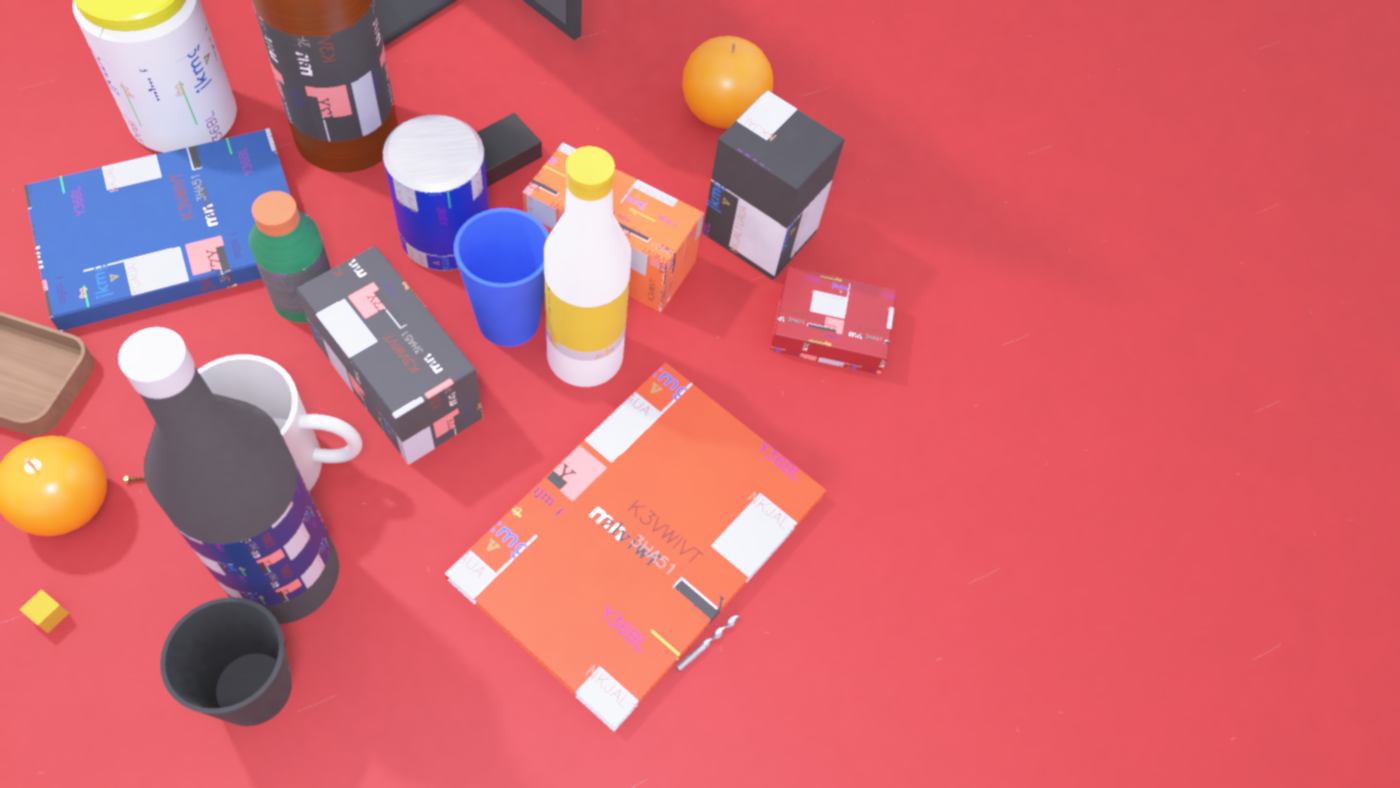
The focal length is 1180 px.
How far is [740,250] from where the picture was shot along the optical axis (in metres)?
0.98

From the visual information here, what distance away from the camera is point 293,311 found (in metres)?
0.91

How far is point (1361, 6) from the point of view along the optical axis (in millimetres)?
1229

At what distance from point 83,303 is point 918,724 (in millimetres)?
690

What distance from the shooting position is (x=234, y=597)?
0.73 metres

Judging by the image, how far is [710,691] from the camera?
0.82m

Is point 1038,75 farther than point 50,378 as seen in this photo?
Yes

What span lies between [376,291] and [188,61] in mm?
252

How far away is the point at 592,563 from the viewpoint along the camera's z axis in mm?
840

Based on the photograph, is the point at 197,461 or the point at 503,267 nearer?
the point at 197,461

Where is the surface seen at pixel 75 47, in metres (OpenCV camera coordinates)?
(-0.548, -0.304, 1.034)

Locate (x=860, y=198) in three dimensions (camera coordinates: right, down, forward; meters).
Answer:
(0.142, -0.173, 1.040)

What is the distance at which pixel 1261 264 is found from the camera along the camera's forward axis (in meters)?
1.05

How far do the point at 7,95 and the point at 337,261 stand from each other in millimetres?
333

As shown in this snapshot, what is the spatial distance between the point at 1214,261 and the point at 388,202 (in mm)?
721

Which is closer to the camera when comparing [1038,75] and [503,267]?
[503,267]

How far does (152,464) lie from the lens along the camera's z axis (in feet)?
2.09

